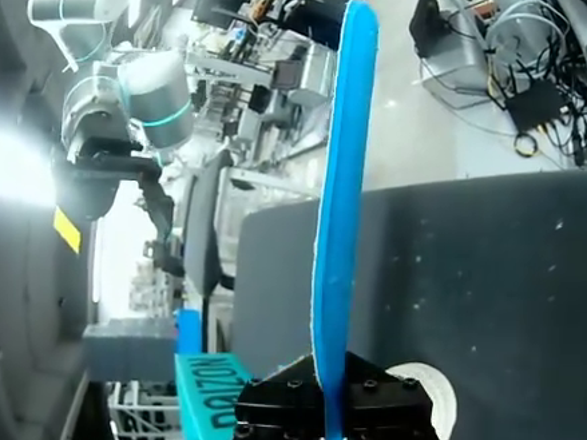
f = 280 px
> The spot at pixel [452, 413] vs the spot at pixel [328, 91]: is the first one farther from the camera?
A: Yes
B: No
B
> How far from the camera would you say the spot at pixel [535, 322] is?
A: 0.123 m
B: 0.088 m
A
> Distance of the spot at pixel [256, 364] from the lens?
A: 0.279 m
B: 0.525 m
B
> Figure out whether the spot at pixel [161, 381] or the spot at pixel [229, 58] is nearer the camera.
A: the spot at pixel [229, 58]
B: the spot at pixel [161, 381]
B
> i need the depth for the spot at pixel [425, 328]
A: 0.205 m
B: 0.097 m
A
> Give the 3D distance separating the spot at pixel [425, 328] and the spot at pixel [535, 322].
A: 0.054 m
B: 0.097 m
B
